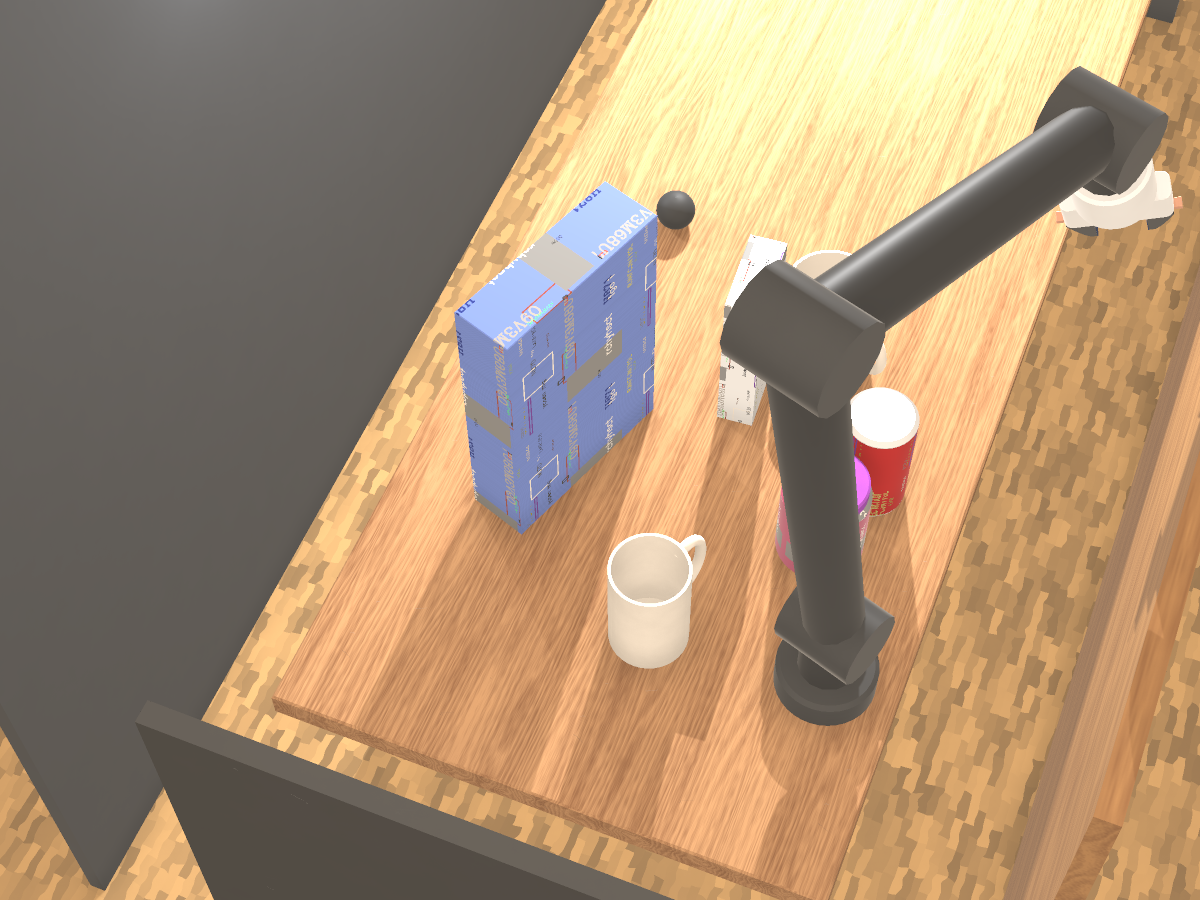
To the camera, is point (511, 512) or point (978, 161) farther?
point (978, 161)

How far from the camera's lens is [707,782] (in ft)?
5.79

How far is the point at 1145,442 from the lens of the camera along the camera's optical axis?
9.294 ft

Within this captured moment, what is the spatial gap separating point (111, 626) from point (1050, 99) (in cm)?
124.2

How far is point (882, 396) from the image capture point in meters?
1.84

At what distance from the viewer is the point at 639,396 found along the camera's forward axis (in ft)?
6.35

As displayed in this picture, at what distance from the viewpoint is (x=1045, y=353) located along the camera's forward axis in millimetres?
2948

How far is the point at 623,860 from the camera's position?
8.288 feet

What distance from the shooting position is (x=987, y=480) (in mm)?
2829

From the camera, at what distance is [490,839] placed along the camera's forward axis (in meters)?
1.51

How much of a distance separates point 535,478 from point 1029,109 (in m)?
0.73

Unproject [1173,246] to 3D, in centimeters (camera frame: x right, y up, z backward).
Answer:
(85.2, 30.2, -305.5)

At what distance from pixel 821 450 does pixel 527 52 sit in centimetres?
181.3

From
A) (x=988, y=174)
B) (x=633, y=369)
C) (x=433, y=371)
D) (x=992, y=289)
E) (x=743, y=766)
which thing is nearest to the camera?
(x=988, y=174)

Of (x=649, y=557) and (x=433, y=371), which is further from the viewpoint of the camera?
(x=433, y=371)

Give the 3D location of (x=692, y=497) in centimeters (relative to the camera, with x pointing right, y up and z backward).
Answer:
(8.7, -4.5, -192.5)

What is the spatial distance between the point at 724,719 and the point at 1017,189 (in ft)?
1.94

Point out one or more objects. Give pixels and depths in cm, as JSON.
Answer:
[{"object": "ball", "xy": [675, 209], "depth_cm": 207.4}, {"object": "mug", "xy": [651, 581], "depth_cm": 183.7}]
